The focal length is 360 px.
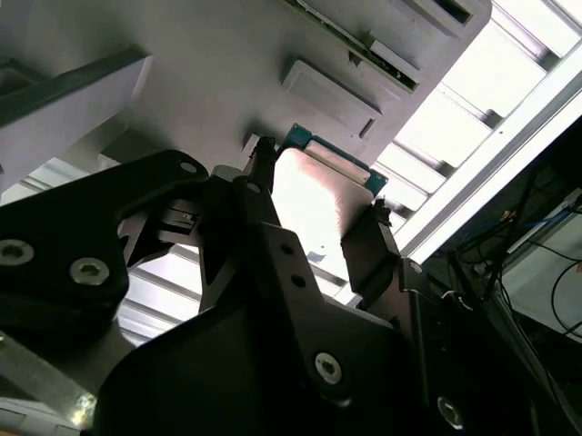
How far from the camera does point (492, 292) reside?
101.8 centimetres

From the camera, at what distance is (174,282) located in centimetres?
30.2

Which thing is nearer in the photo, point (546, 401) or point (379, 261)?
point (546, 401)

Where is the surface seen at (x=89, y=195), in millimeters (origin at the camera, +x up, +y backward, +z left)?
(5, -80, 45)

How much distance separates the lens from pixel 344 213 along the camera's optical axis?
5.84 inches

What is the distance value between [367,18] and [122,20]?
0.13 meters

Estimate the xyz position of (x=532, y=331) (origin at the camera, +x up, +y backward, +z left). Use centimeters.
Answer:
(-47.1, -144.9, -98.8)

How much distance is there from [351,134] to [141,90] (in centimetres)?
12.5

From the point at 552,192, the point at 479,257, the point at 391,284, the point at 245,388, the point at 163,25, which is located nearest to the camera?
the point at 245,388

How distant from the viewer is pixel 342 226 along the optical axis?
0.15 metres

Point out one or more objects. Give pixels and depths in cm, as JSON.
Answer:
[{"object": "cpu", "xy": [320, 194], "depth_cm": 14.3}, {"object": "grey fixture", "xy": [183, 83], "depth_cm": 20.4}]

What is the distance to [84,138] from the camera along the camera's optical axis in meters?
0.22

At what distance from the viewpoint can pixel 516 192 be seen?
3.854 feet

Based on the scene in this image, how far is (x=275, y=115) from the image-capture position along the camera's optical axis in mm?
212

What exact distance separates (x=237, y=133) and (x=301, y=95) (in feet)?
0.15

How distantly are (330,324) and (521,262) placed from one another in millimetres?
1340

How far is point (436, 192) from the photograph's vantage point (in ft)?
0.81

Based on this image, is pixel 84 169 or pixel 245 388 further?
pixel 84 169
